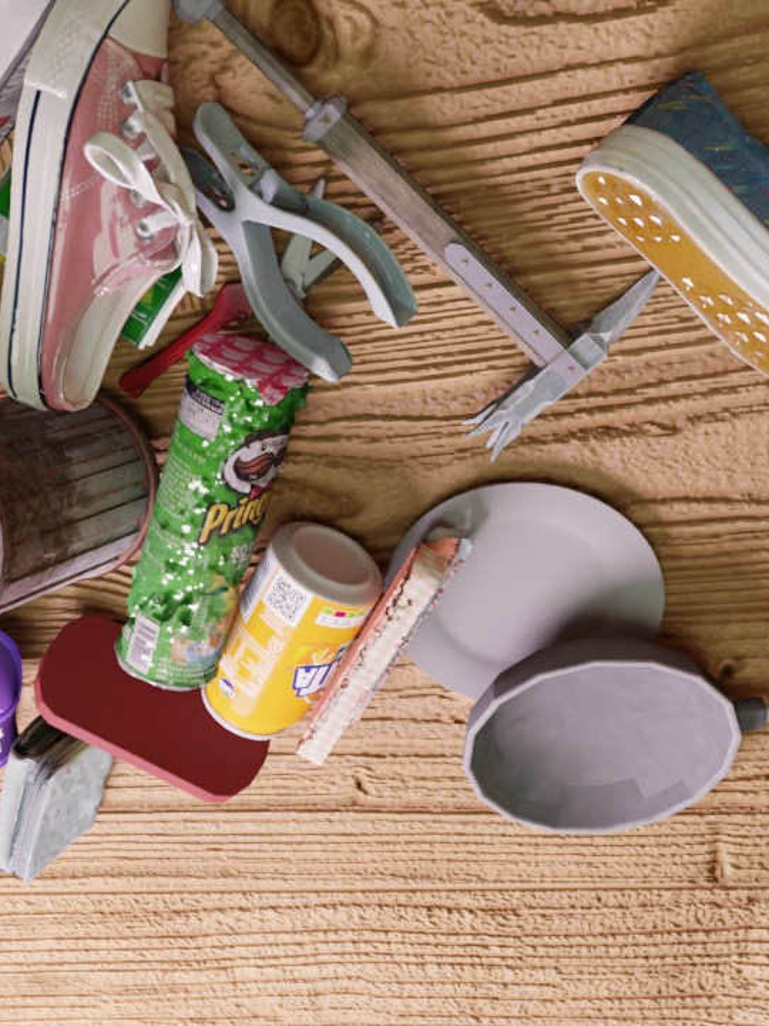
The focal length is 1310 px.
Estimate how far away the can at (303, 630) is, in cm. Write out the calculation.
Edge pixels: (341, 532), (238, 736)
Physical span parallel to the image plane ≈ 15.3 cm
Span in the image = √((341 − 238)² + (736 − 532)²) = 229 px
Distance = focal length × physical span ÷ span in the image = 1310 × 15.3 ÷ 229 = 87.5 cm
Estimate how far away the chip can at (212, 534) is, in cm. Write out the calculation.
Edge pixels: (255, 337), (165, 689)
Physical span parallel to the image plane ≈ 22.4 cm
Span in the image = √((255 − 165)² + (689 − 337)²) = 363 px
Distance = focal length × physical span ÷ span in the image = 1310 × 22.4 ÷ 363 = 80.8 cm
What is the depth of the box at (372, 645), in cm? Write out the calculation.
Edge pixels: (455, 528), (303, 758)
Physical span parallel to the image plane ≈ 18.0 cm
Span in the image = √((455 − 303)² + (758 − 528)²) = 276 px
Distance = focal length × physical span ÷ span in the image = 1310 × 18.0 ÷ 276 = 85.4 cm
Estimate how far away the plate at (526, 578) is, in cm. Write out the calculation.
Edge pixels: (405, 651), (659, 563)
Physical span parallel to the image plane ≈ 17.8 cm
Span in the image = √((659 − 405)² + (651 − 563)²) = 269 px
Distance = focal length × physical span ÷ span in the image = 1310 × 17.8 ÷ 269 = 86.7 cm
